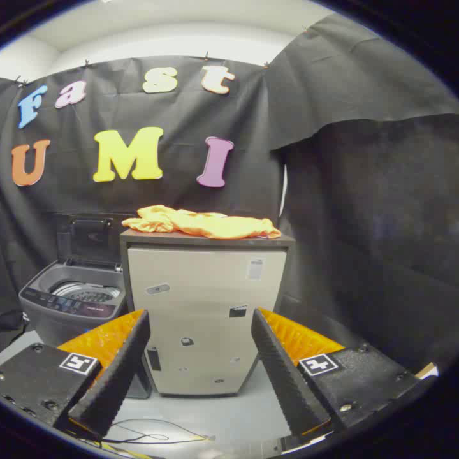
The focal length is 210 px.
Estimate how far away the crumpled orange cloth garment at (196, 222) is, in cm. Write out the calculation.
Physical span ≈ 34.8 cm
Edge pixels: (135, 217), (277, 229)
Apparent span = sqrt((277 - 135)^2 + (229 - 217)^2) = 143 px
Depth = focal length * physical span / apparent span = 210 * 34.8 / 143 = 51.1 cm
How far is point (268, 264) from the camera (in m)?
0.47
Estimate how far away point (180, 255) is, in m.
0.44
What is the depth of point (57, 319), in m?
0.43
